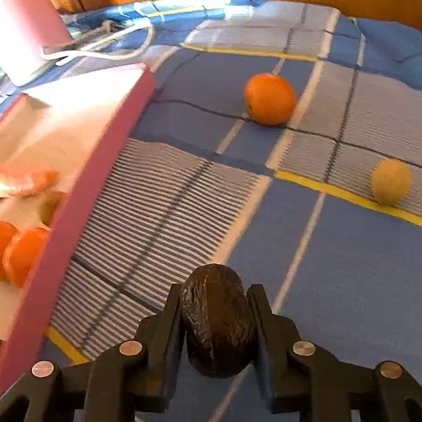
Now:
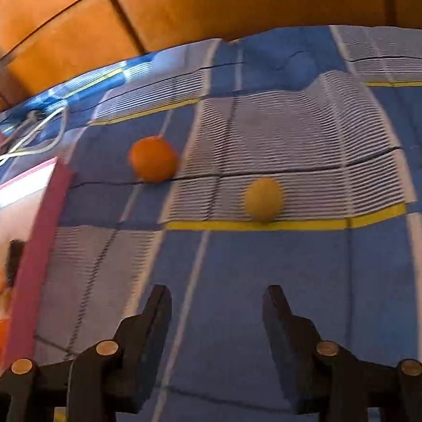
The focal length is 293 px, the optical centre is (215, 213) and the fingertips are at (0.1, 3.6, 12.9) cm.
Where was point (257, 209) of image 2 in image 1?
[382, 189]
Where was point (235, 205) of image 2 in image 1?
[353, 176]
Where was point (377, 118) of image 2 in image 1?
out of view
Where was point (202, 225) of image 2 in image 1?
[317, 185]
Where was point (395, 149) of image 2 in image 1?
out of view
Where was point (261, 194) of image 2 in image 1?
[390, 176]
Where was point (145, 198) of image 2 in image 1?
[248, 137]
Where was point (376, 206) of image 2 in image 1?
out of view
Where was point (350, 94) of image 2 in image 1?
out of view
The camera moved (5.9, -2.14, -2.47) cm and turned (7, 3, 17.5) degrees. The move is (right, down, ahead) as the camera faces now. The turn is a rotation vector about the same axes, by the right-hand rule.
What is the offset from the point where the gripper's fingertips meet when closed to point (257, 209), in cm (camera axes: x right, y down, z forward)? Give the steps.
Match in image 1: (382, 189)
Lens distortion: too large to triangulate
Estimated depth: about 18.2 cm
Right of the camera = (x - centre x) * depth / focal length = (257 - 215) * 18.2 / 293 = 2.6 cm
Down from the camera = (y - centre y) * depth / focal length = (209 - 213) * 18.2 / 293 = -0.2 cm
From the fingertips = (right, down, depth) - fingertips = (2.6, -0.2, 18.2) - (0.1, 3.6, 12.9) = (2.5, -3.8, 5.3) cm
Between the fingers? no
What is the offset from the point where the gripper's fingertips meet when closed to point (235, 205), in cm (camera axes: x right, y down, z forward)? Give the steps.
Match in image 1: (353, 176)
Lens distortion: too large to triangulate
Estimated depth: about 20.6 cm
Right of the camera = (x - centre x) * depth / focal length = (235 - 215) * 20.6 / 293 = 1.4 cm
Down from the camera = (y - centre y) * depth / focal length = (205 - 213) * 20.6 / 293 = -0.6 cm
From the fingertips = (right, down, depth) - fingertips = (1.4, -0.6, 20.6) - (0.1, 3.6, 12.9) = (1.3, -4.2, 7.7) cm
Between the fingers? no
